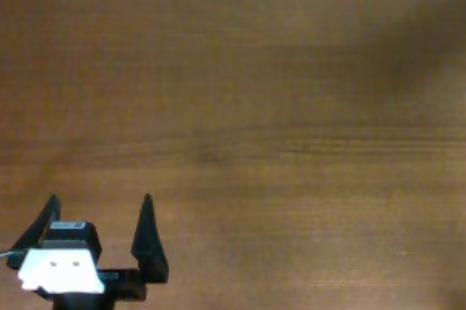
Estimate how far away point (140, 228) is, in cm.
72.3
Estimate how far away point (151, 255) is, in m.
0.702
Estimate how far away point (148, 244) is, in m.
0.706
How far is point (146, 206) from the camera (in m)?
0.748
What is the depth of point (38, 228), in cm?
73.4
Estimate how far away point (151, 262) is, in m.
0.717
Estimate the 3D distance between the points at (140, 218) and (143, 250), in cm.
4.3
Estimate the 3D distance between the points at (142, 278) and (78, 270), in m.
0.065
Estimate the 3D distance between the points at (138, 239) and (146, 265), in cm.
2.7
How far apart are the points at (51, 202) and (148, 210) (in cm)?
10.2
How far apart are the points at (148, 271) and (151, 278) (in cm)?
2.2
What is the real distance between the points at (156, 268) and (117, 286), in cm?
4.0
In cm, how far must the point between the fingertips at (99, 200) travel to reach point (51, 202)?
4.9
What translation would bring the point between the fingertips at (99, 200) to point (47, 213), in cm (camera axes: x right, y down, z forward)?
-4.8, 1.1, -1.6
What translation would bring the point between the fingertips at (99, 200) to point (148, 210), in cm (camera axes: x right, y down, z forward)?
5.4, 0.8, -1.5
